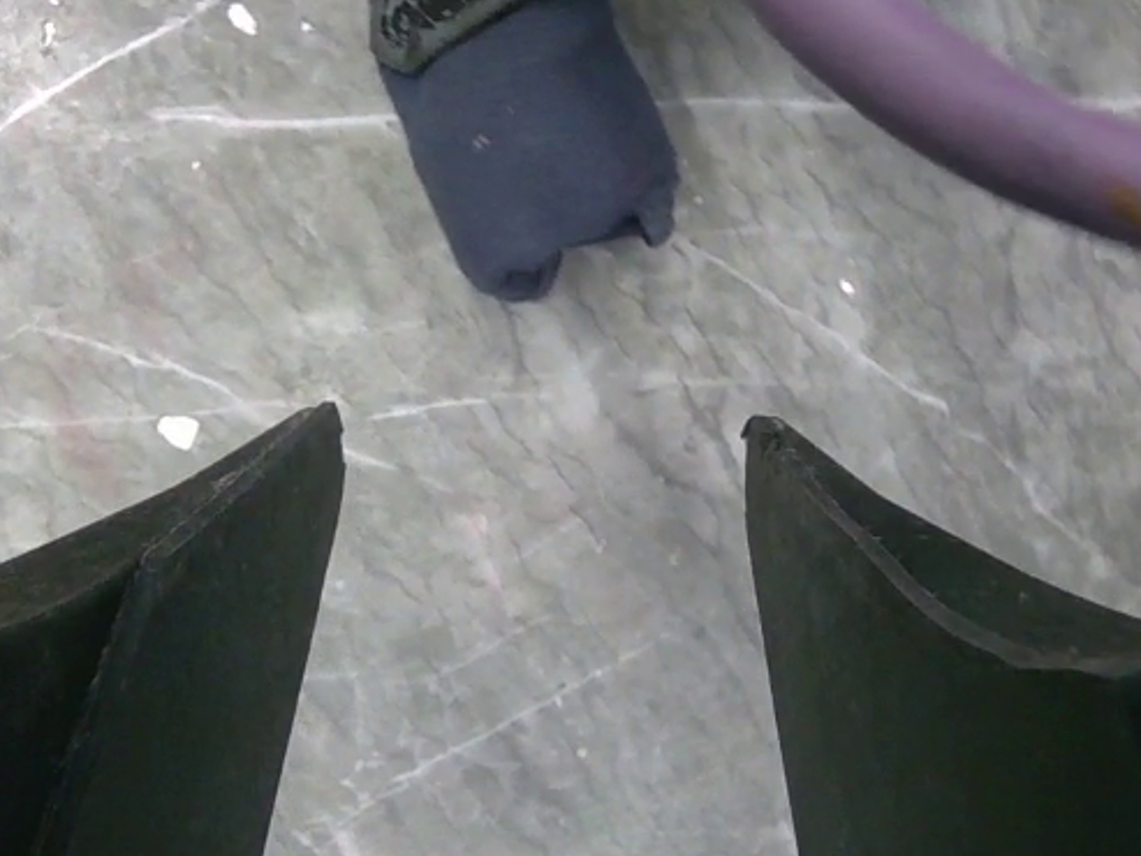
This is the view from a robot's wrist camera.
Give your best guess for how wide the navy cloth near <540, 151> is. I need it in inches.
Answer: 2.1 in
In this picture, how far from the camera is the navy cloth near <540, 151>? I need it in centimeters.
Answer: 20.3 cm
